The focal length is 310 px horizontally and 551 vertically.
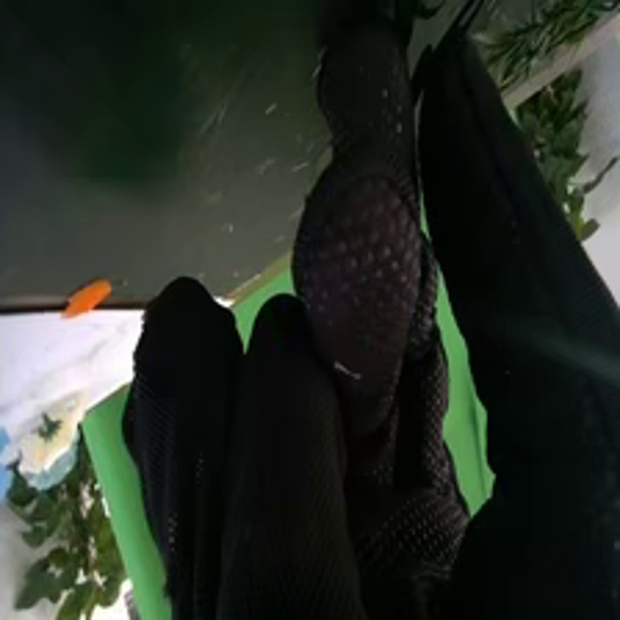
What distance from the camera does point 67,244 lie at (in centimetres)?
8.8

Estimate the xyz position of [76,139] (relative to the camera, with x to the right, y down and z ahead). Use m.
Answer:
(-0.048, -0.019, 0.062)

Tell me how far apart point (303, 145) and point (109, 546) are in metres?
3.101

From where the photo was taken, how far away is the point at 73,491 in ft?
7.937

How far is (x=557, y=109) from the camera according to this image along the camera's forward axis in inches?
90.31

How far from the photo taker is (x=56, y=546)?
7.805 ft

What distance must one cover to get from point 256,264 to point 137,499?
1.322 m

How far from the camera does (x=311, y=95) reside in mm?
95

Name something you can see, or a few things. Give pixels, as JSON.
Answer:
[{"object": "dark leafy sprig", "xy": [405, 12]}]

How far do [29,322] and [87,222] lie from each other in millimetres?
49

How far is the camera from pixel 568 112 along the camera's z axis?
2292 mm

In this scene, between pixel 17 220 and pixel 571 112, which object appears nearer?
pixel 17 220

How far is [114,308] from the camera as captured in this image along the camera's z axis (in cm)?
14.5

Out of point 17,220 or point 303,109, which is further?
point 303,109

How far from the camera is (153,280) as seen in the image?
0.146 m

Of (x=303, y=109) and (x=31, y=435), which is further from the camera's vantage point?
(x=31, y=435)

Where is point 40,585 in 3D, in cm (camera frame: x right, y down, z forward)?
(-204.2, 117.1, 232.5)
